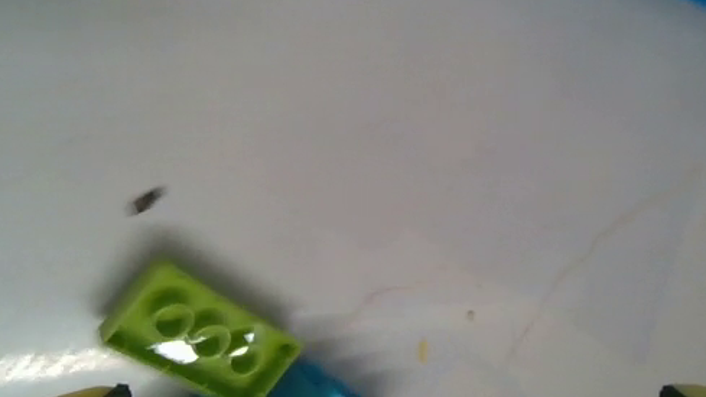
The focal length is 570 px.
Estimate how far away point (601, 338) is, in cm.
34.1
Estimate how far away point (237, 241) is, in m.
0.20
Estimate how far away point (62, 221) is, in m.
0.17
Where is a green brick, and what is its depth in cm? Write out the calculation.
Position in the image: (201, 334)
Endpoints: (176, 378), (225, 298)
Apparent size = sqrt((225 - 176)^2 + (378 - 298)^2) = 94 px
True size ≈ 3.1 cm
Distance from the camera = focal length * true size / apparent size = 570 * 3.1 / 94 = 18.8 cm
